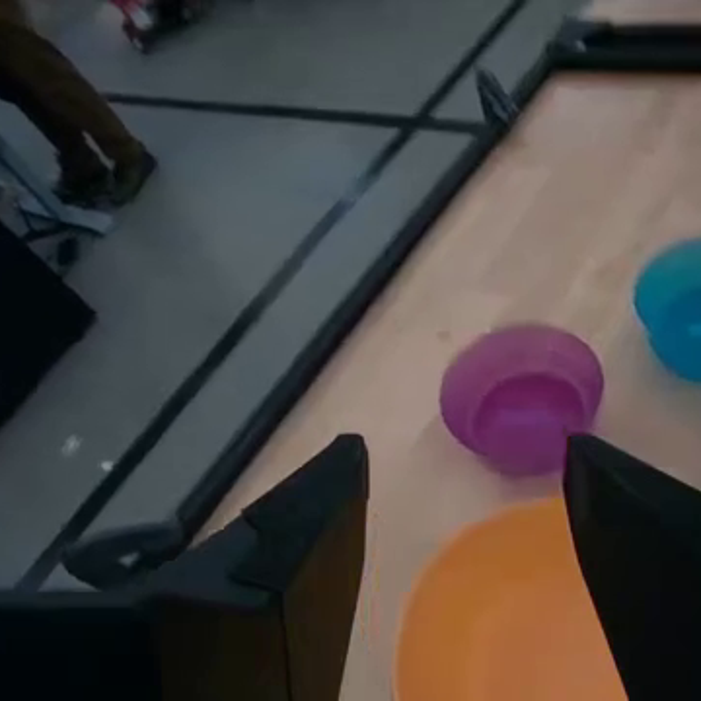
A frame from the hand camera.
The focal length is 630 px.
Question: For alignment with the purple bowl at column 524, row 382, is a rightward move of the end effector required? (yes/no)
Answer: yes

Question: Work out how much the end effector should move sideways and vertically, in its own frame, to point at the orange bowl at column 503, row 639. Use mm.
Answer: To center the orange bowl at column 503, row 639 on the tool axis, the gripper moves 40 millimeters right and 225 millimeters down.

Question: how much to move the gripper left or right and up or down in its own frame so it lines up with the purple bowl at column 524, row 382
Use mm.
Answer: In the end effector's frame, pointing the fingers straight at the purple bowl at column 524, row 382 calls for a shift of 76 millimeters right and 138 millimeters down.

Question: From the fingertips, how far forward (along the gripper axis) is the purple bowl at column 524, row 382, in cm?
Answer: Ignoring sideways offset, the purple bowl at column 524, row 382 is ahead of the fingertips along the gripper's pointing direction by 37.4 centimeters.

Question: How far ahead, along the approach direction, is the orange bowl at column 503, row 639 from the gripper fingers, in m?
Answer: In the gripper's forward direction, the gap from the tips to the orange bowl at column 503, row 639 measures 0.192 meters.

